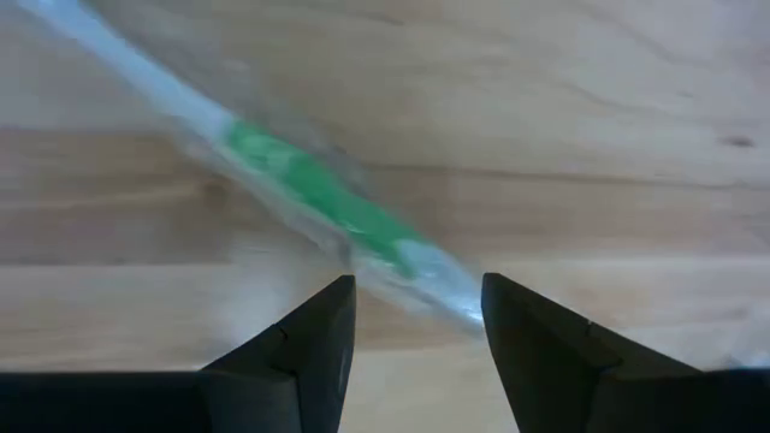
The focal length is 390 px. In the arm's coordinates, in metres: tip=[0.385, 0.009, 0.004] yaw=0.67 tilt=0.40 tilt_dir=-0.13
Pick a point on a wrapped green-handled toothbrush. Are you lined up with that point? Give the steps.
Wrapped green-handled toothbrush: pixel (325, 207)
Where the gripper would land: (409, 261)
Error right in the picture ≈ -0.023 m
Error up in the picture ≈ 0.024 m
Picture right, in the arm's axes = (cos(yaw), sin(yaw)) = (cos(0.67), sin(0.67)) = (0.784, 0.621)
Picture up, in the arm's axes = (-sin(yaw), cos(yaw)) = (-0.621, 0.784)
Move = error right * picture right + error up * picture up = -0.023 * (0.784, 0.621) + 0.024 * (-0.621, 0.784) = (-0.033, 0.005) m
New position = tip + move = (0.385, 0.009) + (-0.033, 0.005) = (0.352, 0.014) m
Distance to move = sqrt((-0.033)^2 + 0.005^2) = 0.033 m
Lined up (within 0.02 m)? 0.033 >= 0.02, so no
